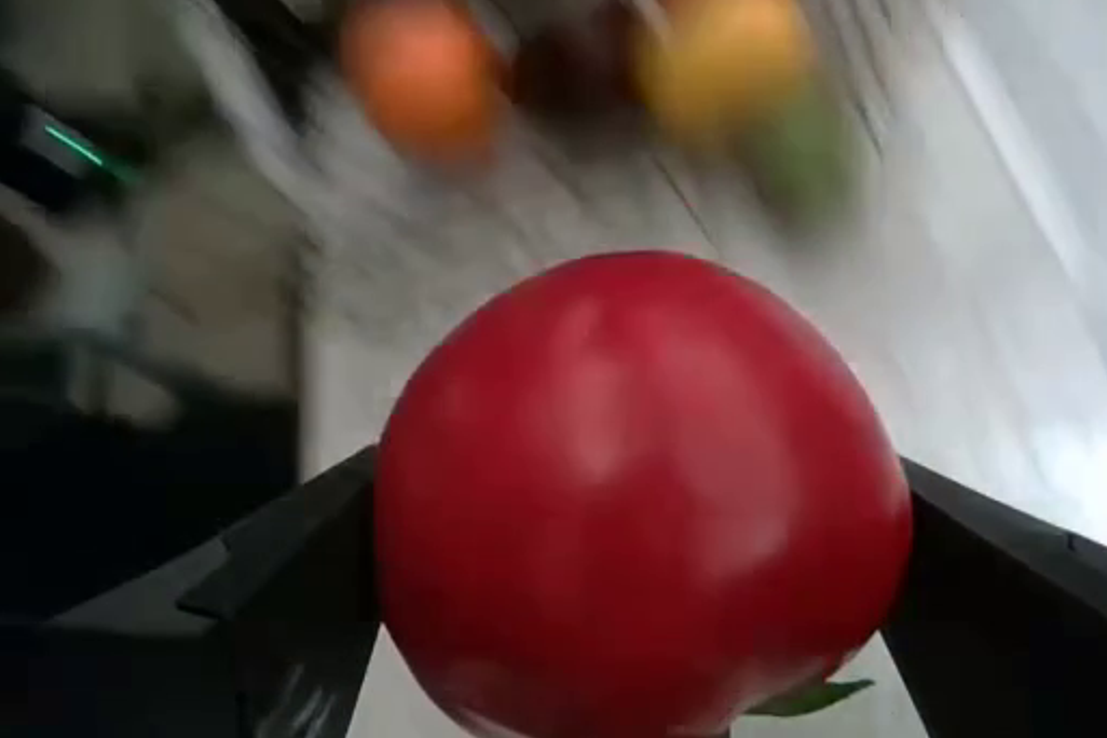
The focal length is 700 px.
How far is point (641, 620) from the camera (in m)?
0.068
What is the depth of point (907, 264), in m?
0.272
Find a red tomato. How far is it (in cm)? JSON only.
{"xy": [644, 495], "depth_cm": 6.9}
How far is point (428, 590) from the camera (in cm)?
7.7
